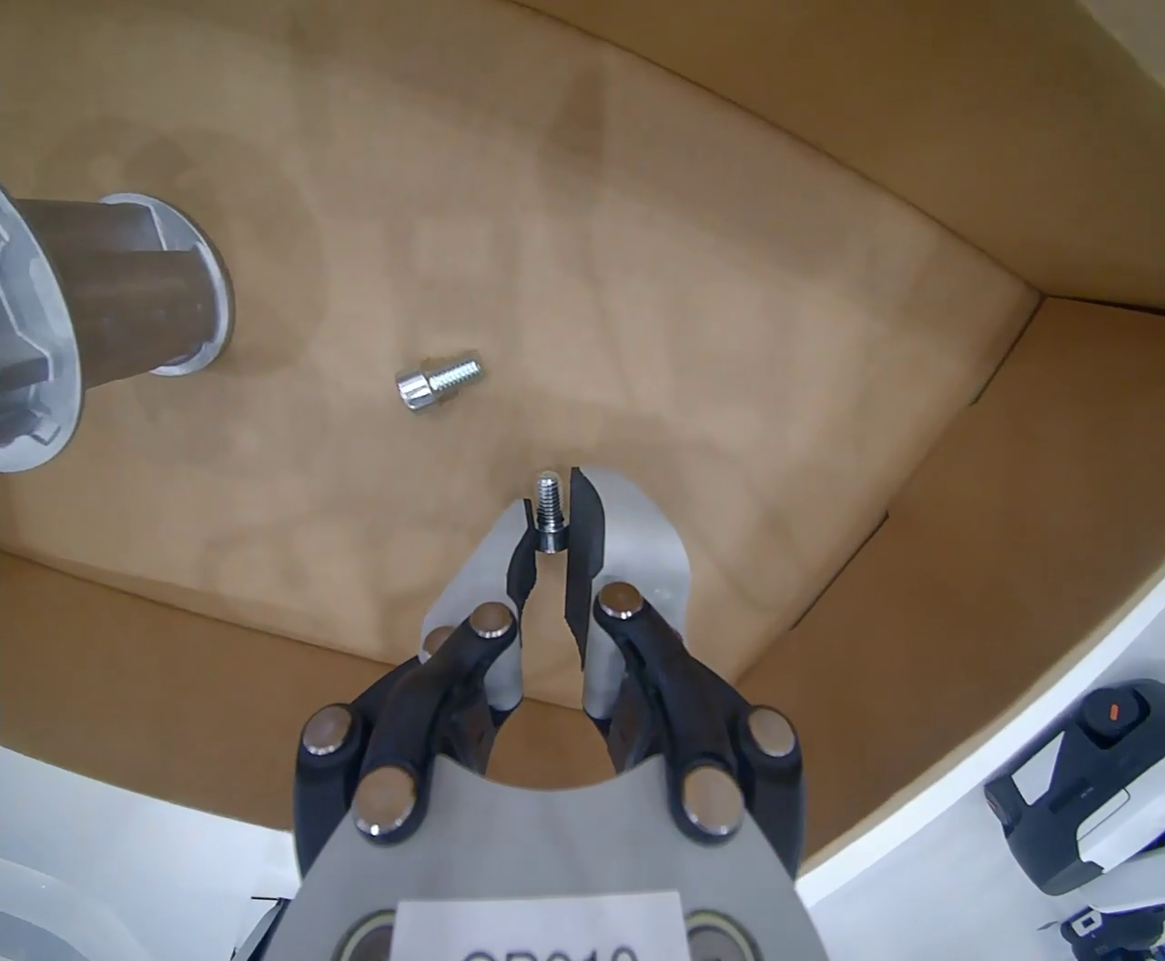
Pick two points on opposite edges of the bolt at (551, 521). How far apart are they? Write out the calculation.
Real size ≈ 2.3 cm
Opposite edges: (551, 470), (551, 553)
Size in the image = 553 - 470 = 83 px
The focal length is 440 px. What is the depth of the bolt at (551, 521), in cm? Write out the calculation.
Distance from the camera = focal length · real size / size in the image = 440 · 2.3 / 83 = 12.2 cm
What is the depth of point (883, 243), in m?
0.11
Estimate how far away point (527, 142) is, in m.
0.10
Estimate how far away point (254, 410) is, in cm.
13.3
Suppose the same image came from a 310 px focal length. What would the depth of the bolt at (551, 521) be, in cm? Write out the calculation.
Distance from the camera = focal length · real size / size in the image = 310 · 2.3 / 83 = 8.6 cm
